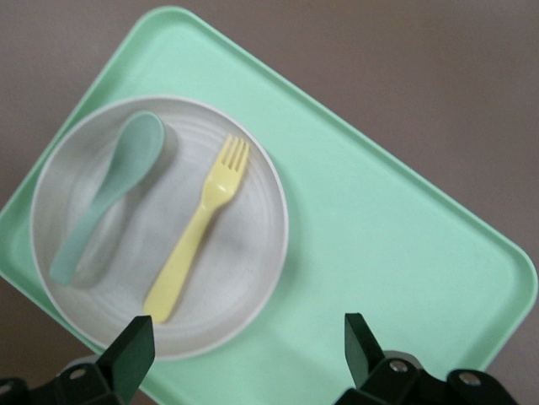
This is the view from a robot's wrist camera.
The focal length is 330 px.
> Which side should I shove the tray near (384, 248) from, right or left, so it slides out of the frame across the closer side edge?
left
> Hit the tray near (384, 248) from its left side, as seen in the image: would it move toward the picture's middle?
no
